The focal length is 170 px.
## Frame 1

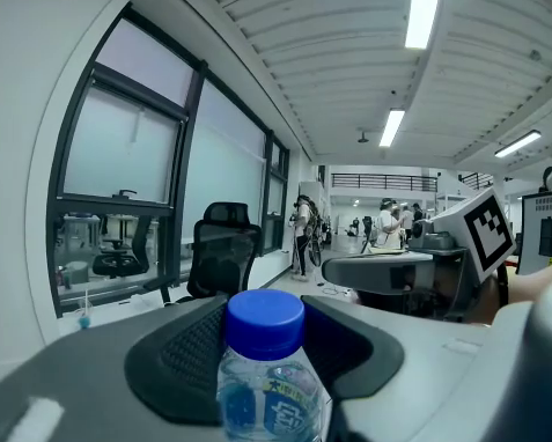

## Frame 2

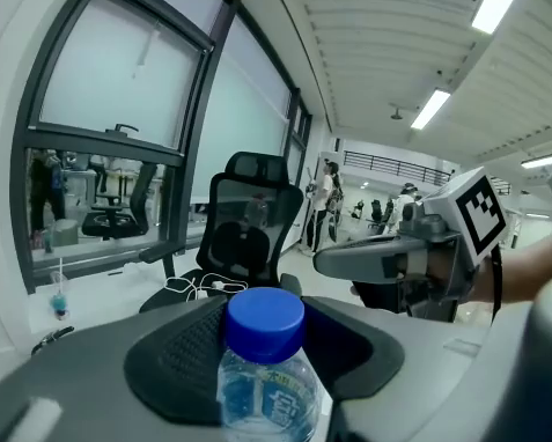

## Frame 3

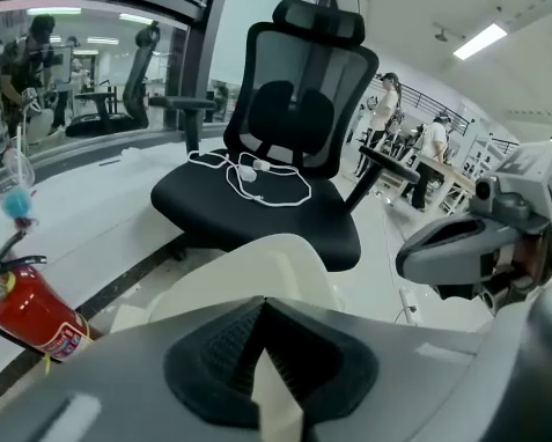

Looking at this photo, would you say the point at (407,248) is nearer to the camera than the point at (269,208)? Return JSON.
{"result": true}
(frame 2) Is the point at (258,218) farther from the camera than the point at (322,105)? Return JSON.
{"result": false}
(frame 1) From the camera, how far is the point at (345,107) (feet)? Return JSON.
{"result_ft": 8}
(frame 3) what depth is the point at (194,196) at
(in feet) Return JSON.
{"result_ft": 1}
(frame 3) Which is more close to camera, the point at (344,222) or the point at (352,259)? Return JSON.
{"result": "point at (352,259)"}
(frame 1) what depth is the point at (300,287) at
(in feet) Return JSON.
{"result_ft": 9}
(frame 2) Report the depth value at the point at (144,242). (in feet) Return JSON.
{"result_ft": 3}
